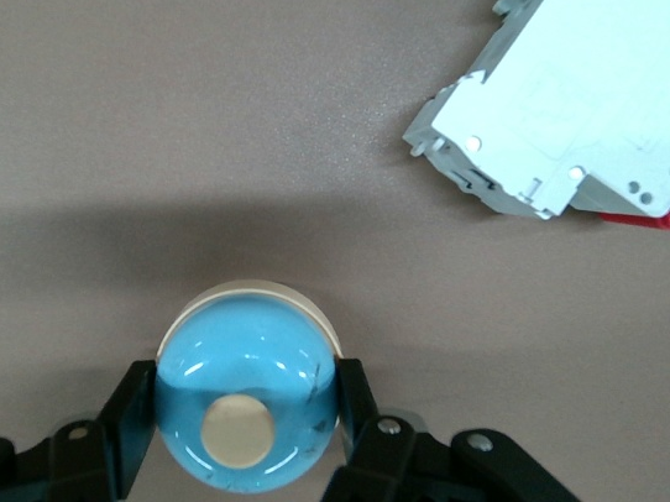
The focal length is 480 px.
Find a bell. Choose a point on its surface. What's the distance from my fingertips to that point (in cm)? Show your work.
Where the fingertips would meet: pixel (245, 381), depth ≈ 16.4 cm
Bell: pixel (247, 404), depth ≈ 12.8 cm
Ahead = object depth − fingertip depth = 12.8 − 16.4 = -3.6 cm
Right of the fingertips ≈ 0.3 cm
Down from the fingertips ≈ -0.7 cm
Distance = √(ahead² + right² + down²) = √((-3.6)² + 0.3² + (-0.7)²) = 3.7 cm
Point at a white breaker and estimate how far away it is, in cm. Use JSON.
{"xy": [559, 108], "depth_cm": 12.6}
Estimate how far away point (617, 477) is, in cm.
16.5
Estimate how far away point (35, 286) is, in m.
0.166
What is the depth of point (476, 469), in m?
0.096
